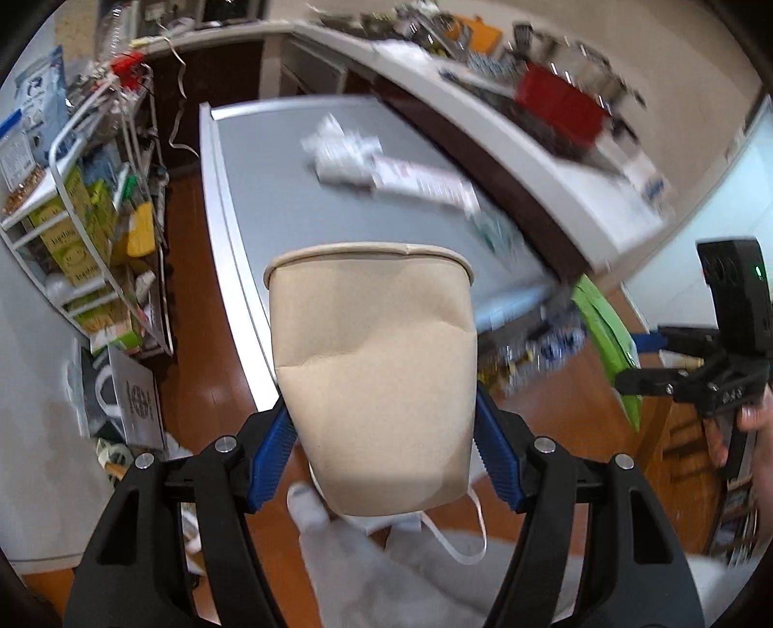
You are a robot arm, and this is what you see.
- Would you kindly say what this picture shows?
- It shows a gripper holding up a beige cup in a cluttered kitchen, with a second gripper off to the right.
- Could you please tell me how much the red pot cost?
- I'm sorry, but I can't tell its price from the photo.
- would the crumpled beige paper cup located at (372, 367) be more than 0.2 metres across
(yes/no)
- no
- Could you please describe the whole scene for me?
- This is a wide-angle view of a kitchen with a reddish-brown floor, a grey-topped table and a white counter crowded with cookware. A gripper in the foreground is holding a beige cup, and another gripper on the right is holding something green. A white rack full of packages stands on the left.
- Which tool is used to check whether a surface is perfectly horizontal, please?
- A spirit level.
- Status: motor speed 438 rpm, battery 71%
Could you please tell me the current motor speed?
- It's 438 rpm.
